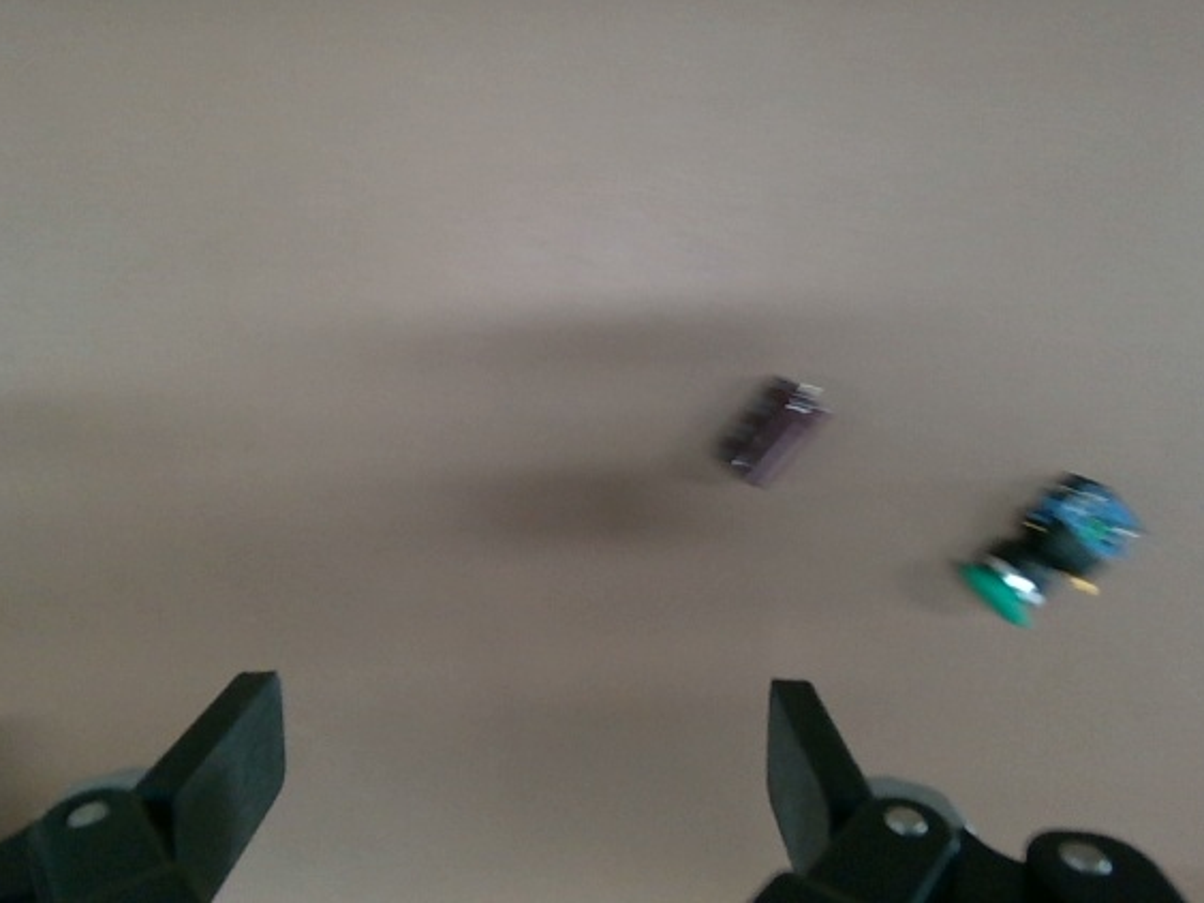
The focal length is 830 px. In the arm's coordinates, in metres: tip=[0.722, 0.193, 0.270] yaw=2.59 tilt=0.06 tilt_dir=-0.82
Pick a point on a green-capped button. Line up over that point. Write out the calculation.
Green-capped button: at (1044, 553)
Going straight down, the gripper lands at: (592, 454)
Offset right in the picture ≈ 0.226 m
Offset up in the picture ≈ -0.048 m
Picture right, in the arm's axes = (cos(yaw), sin(yaw)) = (cos(2.59), sin(2.59)) = (-0.852, 0.524)
Picture up, in the arm's axes = (-sin(yaw), cos(yaw)) = (-0.524, -0.852)
Move = offset right * picture right + offset up * picture up = 0.226 * (-0.852, 0.524) + (-0.048) * (-0.524, -0.852) = (-0.167, 0.159) m
New position = tip + move = (0.722, 0.193) + (-0.167, 0.159) = (0.555, 0.352) m
Length of the move = sqrt((-0.167)^2 + 0.159^2) = 0.231 m
Lined up before the move (within 0.02 m)? 0.231 >= 0.02, so no
